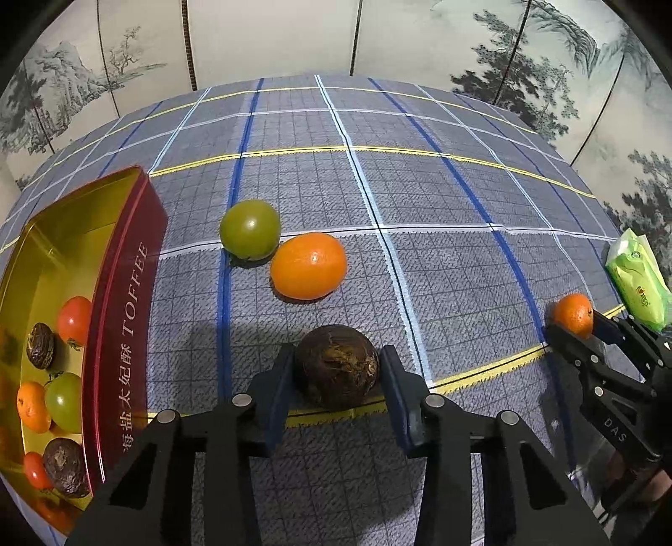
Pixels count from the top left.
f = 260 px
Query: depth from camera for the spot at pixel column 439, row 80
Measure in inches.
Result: It's 22.7 in away.
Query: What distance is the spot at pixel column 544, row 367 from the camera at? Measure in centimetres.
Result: Around 12.9 cm.
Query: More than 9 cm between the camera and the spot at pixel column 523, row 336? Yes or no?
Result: yes
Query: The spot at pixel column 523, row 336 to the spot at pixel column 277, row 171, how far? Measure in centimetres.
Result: Roughly 22.9 cm.
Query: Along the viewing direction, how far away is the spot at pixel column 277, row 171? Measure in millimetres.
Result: About 200 mm.
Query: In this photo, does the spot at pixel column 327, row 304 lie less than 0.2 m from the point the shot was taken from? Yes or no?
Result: yes
